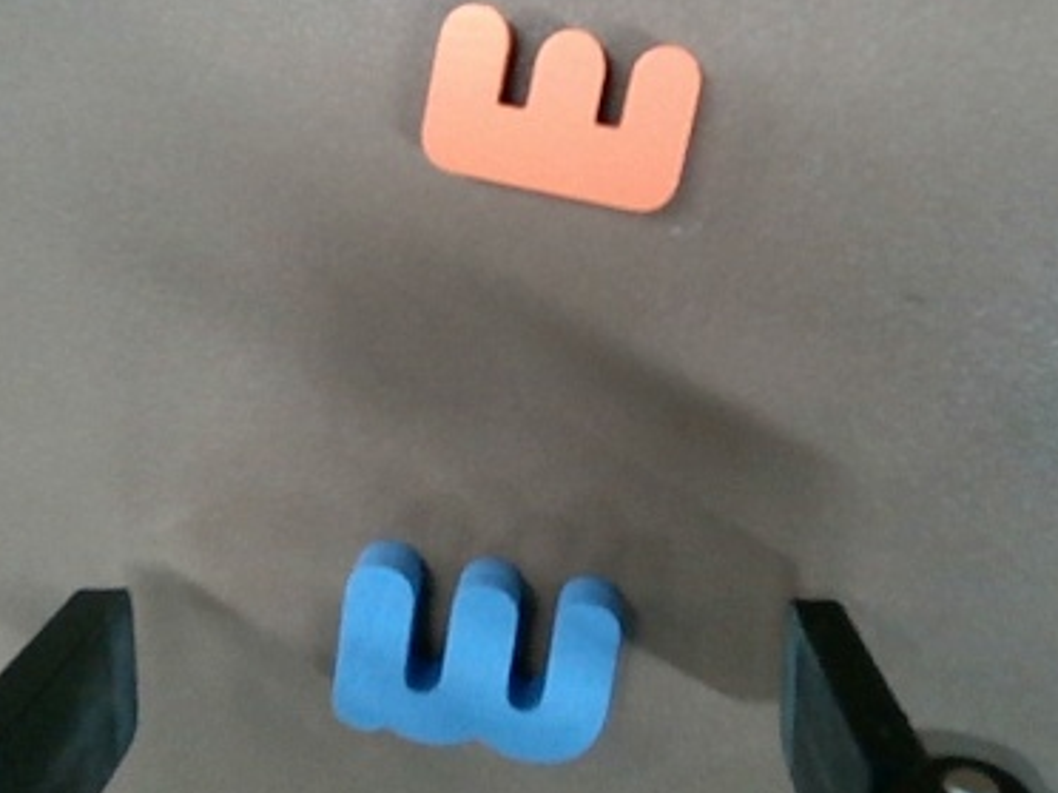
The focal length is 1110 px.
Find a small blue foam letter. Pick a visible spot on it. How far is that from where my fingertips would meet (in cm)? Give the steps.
Where the fingertips would meet: at (460, 650), depth ≈ 16.4 cm
Small blue foam letter: at (467, 697), depth ≈ 14.5 cm
Ahead = object depth − fingertip depth = 14.5 − 16.4 = -1.9 cm
Right of the fingertips ≈ 0.2 cm
Down from the fingertips ≈ -0.1 cm
Distance = √(ahead² + right² + down²) = √((-1.9)² + 0.2² + (-0.1)²) = 1.9 cm
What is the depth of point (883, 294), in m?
0.140
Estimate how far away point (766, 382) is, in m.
0.143
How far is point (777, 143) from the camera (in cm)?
13.8
